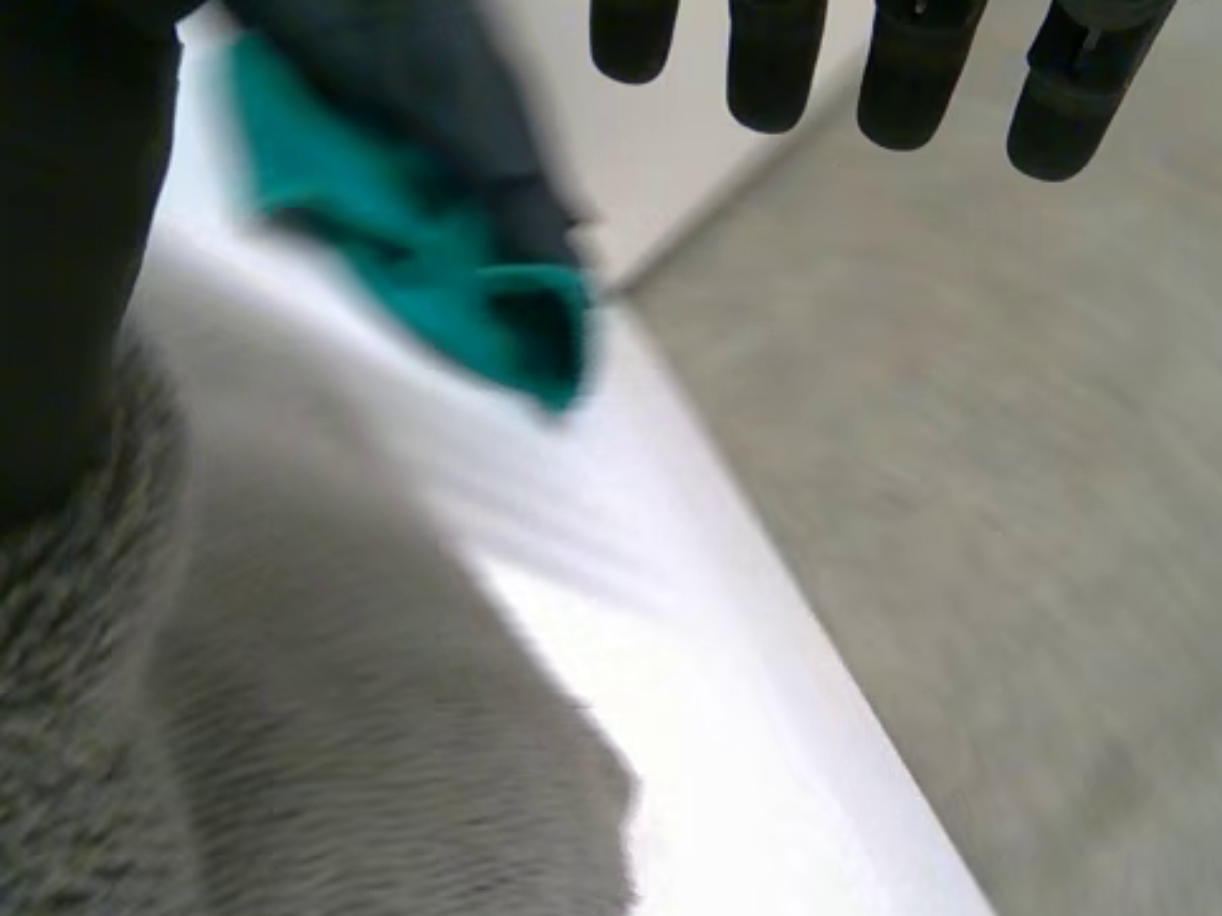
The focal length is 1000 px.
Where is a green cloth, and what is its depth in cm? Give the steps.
Location: (330, 175)
Edges: (237, 101), (584, 371)
Size in the image = sqrt((584 - 237)**2 + (371 - 101)**2) = 440 px
Real size ~ 21.3 cm
Distance from the camera = focal length * real size / size in the image = 1000 * 21.3 / 440 = 48.4 cm
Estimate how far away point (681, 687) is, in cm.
45.5
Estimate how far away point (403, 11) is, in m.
0.541
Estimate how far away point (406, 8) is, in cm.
54.2
